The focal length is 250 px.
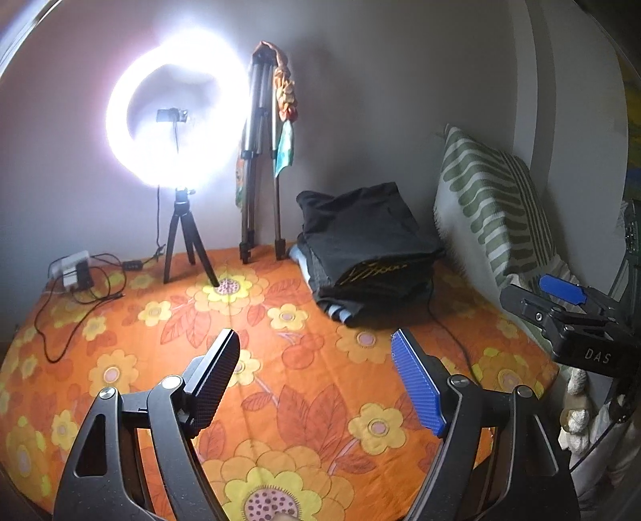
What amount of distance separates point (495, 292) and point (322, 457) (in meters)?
0.602

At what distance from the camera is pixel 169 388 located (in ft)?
0.216

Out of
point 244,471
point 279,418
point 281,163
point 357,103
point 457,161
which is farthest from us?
point 457,161

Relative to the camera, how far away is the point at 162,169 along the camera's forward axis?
0.357 m

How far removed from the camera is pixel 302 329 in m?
0.396

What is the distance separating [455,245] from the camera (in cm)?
64.1

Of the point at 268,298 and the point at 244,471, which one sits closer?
the point at 244,471

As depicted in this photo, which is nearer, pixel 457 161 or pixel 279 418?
pixel 279 418

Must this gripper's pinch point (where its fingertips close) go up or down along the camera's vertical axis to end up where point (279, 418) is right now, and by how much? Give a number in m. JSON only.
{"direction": "down", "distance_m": 0.146}

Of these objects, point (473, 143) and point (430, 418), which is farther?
point (473, 143)

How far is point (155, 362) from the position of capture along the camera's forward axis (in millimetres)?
291

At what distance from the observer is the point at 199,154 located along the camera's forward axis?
1.359 feet

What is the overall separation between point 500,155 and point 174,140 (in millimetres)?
1037

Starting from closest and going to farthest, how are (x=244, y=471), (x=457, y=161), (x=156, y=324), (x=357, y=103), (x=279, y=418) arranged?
(x=244, y=471) < (x=279, y=418) < (x=156, y=324) < (x=357, y=103) < (x=457, y=161)

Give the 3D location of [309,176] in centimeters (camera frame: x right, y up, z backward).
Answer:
(-1.8, 23.1, -60.7)

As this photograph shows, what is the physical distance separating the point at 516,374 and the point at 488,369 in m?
0.070

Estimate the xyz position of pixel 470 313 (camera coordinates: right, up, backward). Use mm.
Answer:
(339, -103, -460)

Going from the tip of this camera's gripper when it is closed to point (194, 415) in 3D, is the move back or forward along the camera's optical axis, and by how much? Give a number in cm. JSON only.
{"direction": "back", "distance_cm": 6.8}

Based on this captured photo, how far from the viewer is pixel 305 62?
17.47 inches

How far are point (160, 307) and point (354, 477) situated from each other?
42.1cm

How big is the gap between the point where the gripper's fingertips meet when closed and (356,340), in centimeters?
27.3

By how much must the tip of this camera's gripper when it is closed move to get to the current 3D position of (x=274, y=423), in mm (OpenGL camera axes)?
(-49, -149, -115)

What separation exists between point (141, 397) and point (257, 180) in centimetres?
56.7

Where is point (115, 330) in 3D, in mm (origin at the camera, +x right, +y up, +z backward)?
(-362, -114, -325)

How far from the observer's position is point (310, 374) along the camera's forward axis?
12.47 inches

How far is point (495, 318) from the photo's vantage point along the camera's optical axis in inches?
17.65

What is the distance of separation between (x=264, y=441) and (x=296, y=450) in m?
0.037
